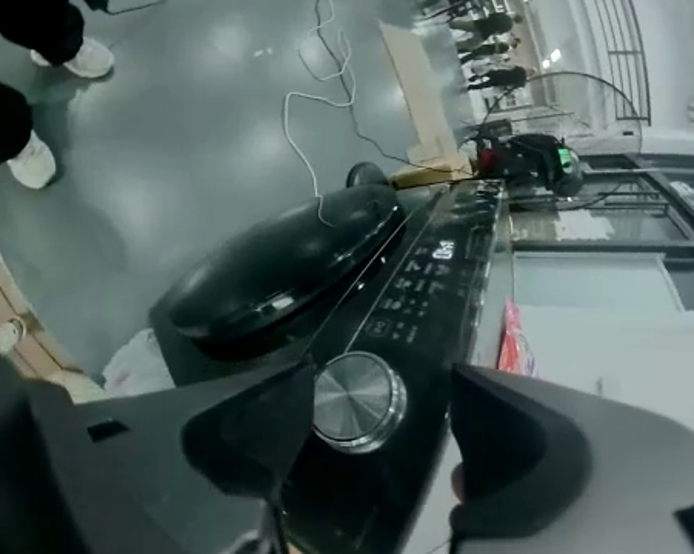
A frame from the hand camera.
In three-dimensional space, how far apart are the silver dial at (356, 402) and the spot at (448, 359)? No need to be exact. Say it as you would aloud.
Seven centimetres.
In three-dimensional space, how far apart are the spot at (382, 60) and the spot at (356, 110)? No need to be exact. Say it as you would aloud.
Seventy-two centimetres.
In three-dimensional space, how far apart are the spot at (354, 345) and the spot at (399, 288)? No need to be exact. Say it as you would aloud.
Seven centimetres.
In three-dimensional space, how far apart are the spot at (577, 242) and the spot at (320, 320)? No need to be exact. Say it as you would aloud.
Two hundred twelve centimetres.
